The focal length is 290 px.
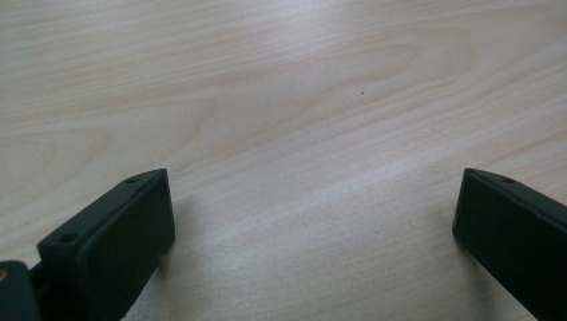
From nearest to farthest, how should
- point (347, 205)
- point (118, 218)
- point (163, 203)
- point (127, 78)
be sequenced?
point (118, 218) < point (163, 203) < point (347, 205) < point (127, 78)

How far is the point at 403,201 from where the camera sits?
113mm

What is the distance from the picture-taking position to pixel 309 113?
0.130 metres

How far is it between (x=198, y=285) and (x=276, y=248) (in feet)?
0.095

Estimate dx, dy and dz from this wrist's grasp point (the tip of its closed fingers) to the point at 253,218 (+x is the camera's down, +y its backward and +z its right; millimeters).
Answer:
(14, 5, -21)

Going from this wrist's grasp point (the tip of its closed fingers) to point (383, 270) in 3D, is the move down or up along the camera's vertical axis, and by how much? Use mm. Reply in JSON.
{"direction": "down", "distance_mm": 31}

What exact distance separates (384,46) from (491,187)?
103 mm

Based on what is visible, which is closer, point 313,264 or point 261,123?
point 313,264

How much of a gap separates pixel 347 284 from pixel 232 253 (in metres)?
0.041

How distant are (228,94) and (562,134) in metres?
0.151

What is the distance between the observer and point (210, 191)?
4.41 inches

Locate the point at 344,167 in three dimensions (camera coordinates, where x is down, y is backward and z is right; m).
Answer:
(0.003, -0.119, 0.025)

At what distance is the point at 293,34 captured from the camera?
151 mm

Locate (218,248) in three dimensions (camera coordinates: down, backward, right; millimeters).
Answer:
(31, -103, -23)

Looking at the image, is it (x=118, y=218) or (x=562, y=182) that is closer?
(x=118, y=218)

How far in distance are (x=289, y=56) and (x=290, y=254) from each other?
9.4 centimetres

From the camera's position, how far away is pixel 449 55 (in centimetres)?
14.8

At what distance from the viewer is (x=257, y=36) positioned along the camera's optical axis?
0.490 ft

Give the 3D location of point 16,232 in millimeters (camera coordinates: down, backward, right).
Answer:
(25, -103, -95)

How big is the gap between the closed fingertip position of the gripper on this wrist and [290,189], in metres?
0.008

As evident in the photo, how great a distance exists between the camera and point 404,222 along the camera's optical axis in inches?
4.30

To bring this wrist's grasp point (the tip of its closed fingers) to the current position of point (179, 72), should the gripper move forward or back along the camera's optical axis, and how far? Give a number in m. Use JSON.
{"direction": "forward", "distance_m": 0.024}

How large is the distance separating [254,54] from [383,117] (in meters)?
0.069

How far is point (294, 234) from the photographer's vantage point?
0.106 metres

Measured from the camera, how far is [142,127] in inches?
4.86

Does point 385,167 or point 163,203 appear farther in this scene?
point 385,167

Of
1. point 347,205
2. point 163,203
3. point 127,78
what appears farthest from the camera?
point 127,78
